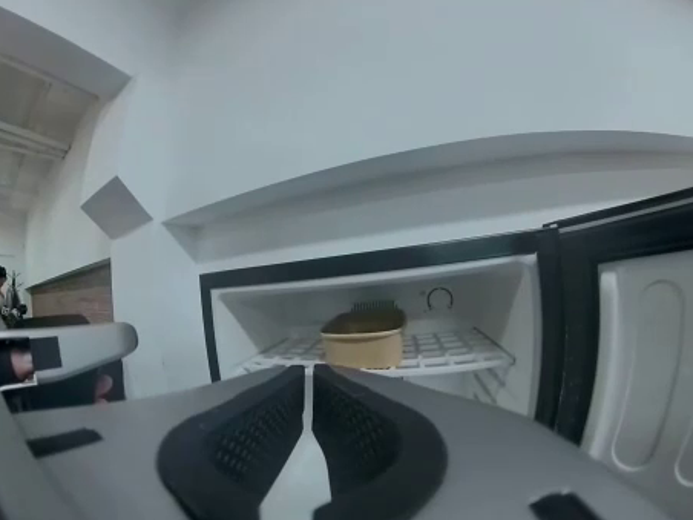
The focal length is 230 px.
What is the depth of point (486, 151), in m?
0.50
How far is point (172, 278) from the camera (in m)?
0.80
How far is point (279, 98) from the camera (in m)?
0.63
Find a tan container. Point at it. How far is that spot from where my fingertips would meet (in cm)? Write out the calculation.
Where the fingertips would meet: at (299, 368), depth ≈ 10.7 cm
Tan container: at (362, 338), depth ≈ 26.5 cm
Forward = object depth - fingertip depth = 26.5 - 10.7 = 15.8 cm
Right of the fingertips ≈ 6.5 cm
Down from the fingertips ≈ 4.1 cm
Distance = sqrt(forward^2 + right^2 + down^2) = sqrt(15.8^2 + 6.5^2 + 4.1^2) = 17.6 cm
